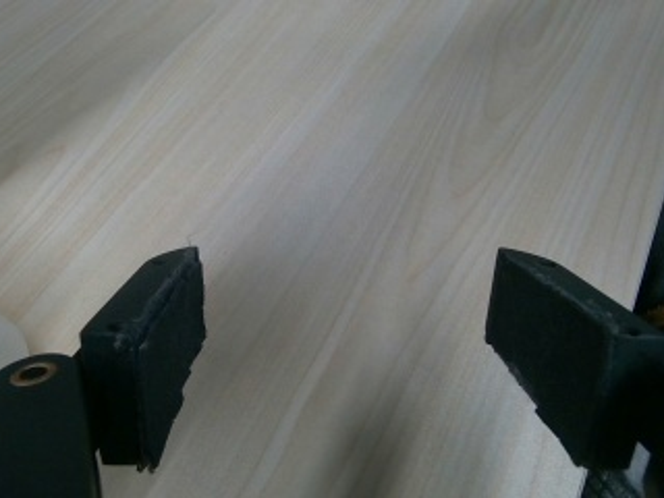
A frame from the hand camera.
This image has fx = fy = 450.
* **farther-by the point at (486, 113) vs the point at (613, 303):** 12.3 centimeters
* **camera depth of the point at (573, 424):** 7.7 centimeters
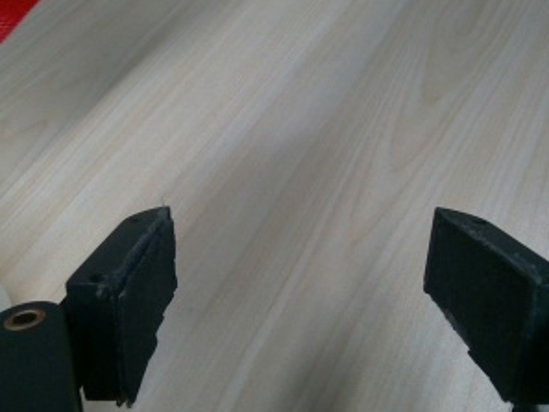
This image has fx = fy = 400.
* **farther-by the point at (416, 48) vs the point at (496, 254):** 13.3 centimeters
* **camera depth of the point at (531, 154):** 17.7 centimeters
